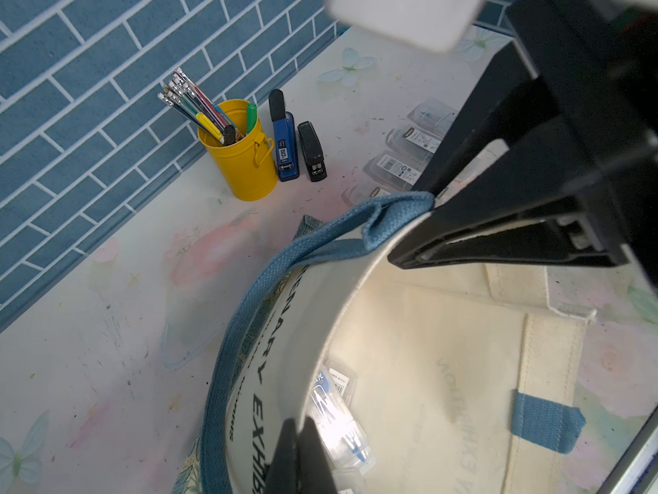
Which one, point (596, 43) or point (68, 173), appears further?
point (68, 173)

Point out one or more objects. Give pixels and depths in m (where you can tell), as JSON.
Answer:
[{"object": "blue stapler", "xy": [286, 146], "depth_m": 0.472}, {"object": "black stapler", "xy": [311, 152], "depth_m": 0.458}, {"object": "blue strap", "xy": [296, 256]}, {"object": "bag", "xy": [425, 364], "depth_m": 0.245}]

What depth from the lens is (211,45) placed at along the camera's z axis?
1.565 feet

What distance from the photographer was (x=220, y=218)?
0.48m

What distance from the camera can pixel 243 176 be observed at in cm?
43.7

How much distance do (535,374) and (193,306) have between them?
0.42 metres

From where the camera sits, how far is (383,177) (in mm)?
471

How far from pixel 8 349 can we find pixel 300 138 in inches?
24.23

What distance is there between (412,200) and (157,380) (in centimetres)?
42.2

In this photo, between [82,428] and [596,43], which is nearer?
[596,43]

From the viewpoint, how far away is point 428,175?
13.8 centimetres

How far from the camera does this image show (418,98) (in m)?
0.55

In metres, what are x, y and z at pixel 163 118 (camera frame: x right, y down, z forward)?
(-0.299, -0.214, 0.478)

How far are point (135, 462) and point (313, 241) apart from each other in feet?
1.32

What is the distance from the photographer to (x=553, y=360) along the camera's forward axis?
9.00 inches

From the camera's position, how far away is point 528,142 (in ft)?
0.31

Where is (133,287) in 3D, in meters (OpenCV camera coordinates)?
(-0.336, 0.066, 0.436)

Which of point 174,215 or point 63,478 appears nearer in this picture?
point 63,478
